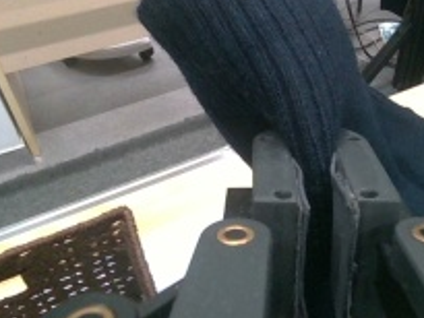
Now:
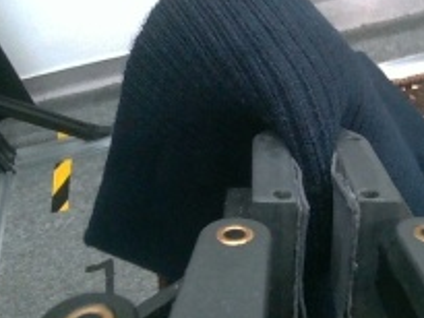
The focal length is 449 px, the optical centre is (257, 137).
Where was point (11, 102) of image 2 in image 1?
out of view
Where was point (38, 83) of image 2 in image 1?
out of view
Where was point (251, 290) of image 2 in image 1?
on the gripper
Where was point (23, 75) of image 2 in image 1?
out of view
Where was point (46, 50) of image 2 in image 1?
out of view
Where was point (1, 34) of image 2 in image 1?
out of view
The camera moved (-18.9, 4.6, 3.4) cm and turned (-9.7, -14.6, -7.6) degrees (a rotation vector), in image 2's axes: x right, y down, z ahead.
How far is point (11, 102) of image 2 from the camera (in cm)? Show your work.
Same point in image 1: out of view, so can't triangulate
Estimated depth ≈ 116.4 cm
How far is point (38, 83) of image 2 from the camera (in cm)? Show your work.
Same point in image 1: out of view, so can't triangulate
Estimated depth ≈ 147.6 cm
